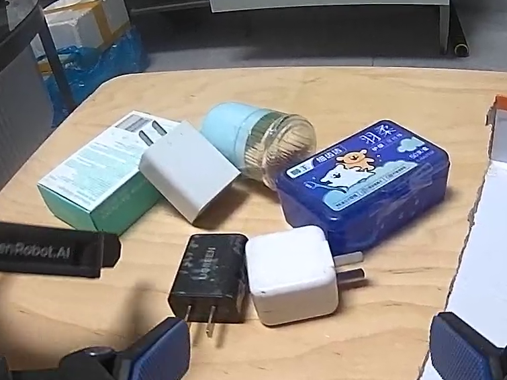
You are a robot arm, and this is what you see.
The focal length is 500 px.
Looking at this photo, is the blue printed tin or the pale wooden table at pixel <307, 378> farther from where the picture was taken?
blue printed tin
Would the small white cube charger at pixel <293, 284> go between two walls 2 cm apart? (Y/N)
N
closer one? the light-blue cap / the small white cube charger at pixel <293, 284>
small white cube charger
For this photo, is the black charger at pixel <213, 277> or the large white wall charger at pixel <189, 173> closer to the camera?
black charger
